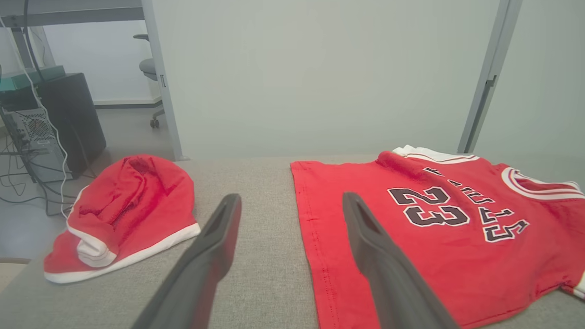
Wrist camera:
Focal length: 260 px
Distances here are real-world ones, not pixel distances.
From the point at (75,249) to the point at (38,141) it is 131.6 centimetres.
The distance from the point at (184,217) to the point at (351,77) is 66.4 centimetres.
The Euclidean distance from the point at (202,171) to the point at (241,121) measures 39.2 centimetres.
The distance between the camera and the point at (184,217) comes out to 31.5 centimetres.
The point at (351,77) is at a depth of 79.6 centimetres.
